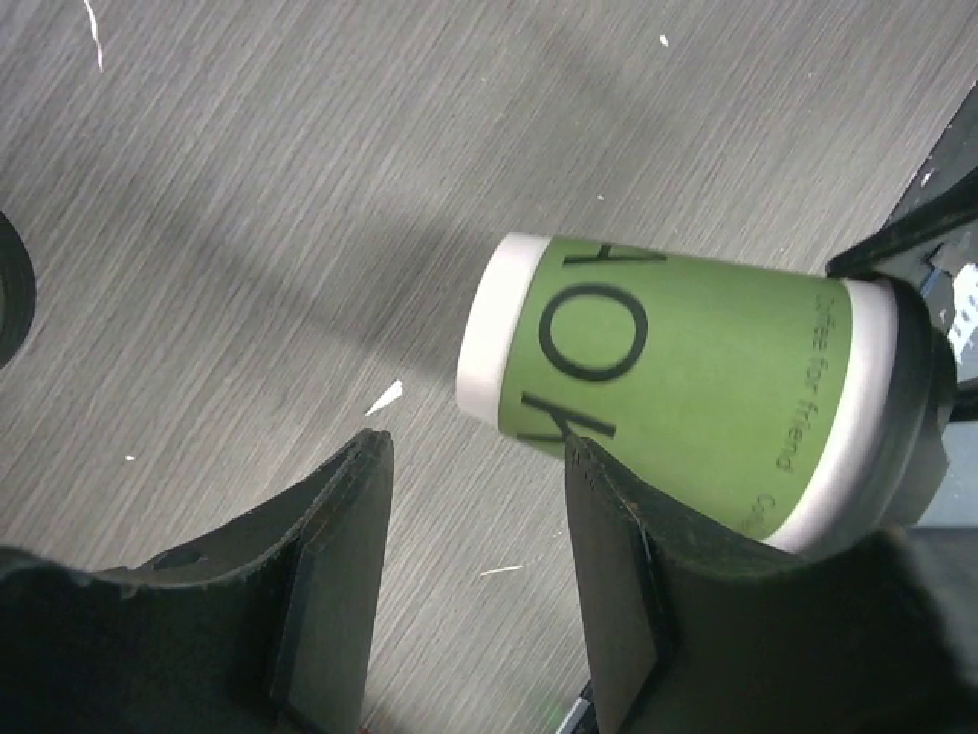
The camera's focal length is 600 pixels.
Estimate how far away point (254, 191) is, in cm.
23.9
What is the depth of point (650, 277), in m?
0.161
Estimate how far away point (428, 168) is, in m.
0.262
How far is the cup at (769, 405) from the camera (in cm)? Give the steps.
True span ≈ 12.0 cm
Edge pixels: (459, 365), (941, 428)
Span in the image = √((941 - 459)² + (428 - 365)²) = 486 px
Depth = focal length × true span / span in the image = 600 × 12.0 / 486 = 14.8 cm
